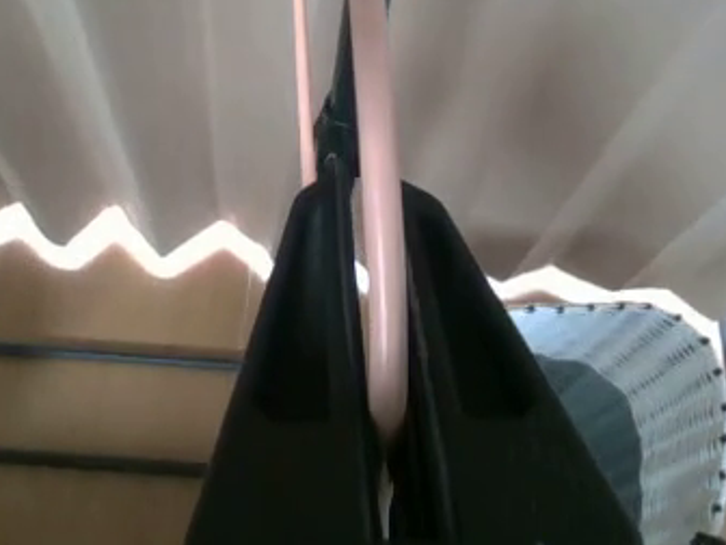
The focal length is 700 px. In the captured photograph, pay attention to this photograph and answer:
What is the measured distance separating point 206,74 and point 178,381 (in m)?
0.51

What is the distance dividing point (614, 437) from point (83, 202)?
30.08 inches

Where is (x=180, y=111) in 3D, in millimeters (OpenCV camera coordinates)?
(-214, -189, 810)

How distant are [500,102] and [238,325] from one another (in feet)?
1.76

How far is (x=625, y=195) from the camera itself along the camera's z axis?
1.03 metres

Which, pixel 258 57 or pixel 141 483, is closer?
pixel 258 57

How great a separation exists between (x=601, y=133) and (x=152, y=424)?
0.74 m

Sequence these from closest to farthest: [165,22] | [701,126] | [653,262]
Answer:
[165,22] < [701,126] < [653,262]

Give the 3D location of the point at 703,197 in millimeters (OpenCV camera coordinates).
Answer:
(497, -110, 1058)

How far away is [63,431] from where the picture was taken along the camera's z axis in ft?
3.34

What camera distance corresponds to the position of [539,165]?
0.95m

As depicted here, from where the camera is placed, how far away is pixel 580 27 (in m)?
0.71

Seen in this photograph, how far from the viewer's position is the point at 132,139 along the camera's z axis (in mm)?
870

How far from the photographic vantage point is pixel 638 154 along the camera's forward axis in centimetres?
94.4

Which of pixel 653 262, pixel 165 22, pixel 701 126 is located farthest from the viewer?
pixel 653 262

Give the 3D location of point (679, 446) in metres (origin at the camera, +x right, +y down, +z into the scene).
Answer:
(0.306, 0.168, 0.713)

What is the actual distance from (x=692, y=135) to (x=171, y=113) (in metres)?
0.65

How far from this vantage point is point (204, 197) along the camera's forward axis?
1006mm

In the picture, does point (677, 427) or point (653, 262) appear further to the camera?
point (653, 262)

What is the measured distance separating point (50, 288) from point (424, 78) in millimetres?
687

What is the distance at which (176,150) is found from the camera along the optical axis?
889 millimetres

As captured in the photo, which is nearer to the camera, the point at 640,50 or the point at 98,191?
the point at 640,50

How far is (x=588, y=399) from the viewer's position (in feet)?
2.88
